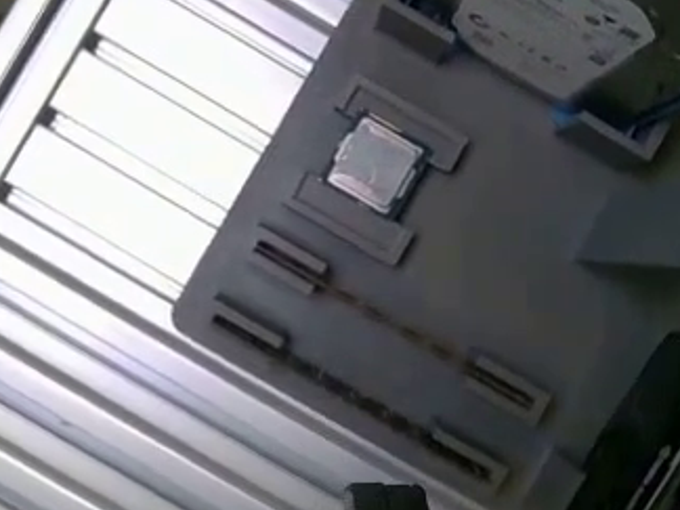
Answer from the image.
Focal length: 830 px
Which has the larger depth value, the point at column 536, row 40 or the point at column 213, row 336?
the point at column 213, row 336
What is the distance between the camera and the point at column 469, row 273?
370 millimetres
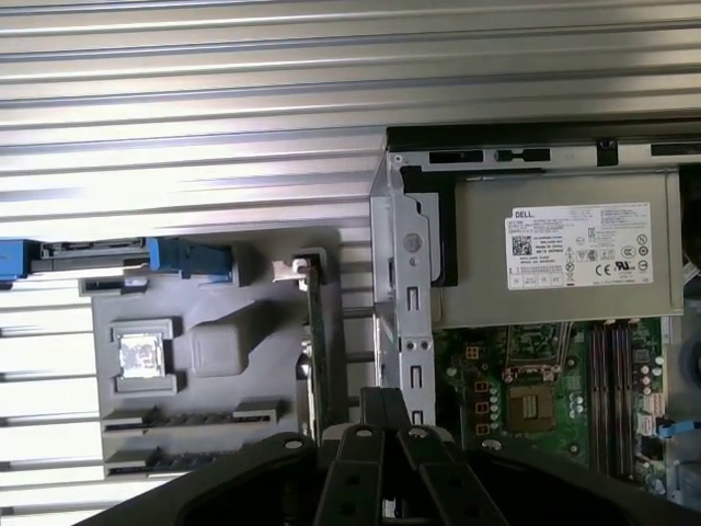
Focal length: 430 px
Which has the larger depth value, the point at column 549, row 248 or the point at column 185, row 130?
the point at column 185, row 130
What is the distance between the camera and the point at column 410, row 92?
377 millimetres
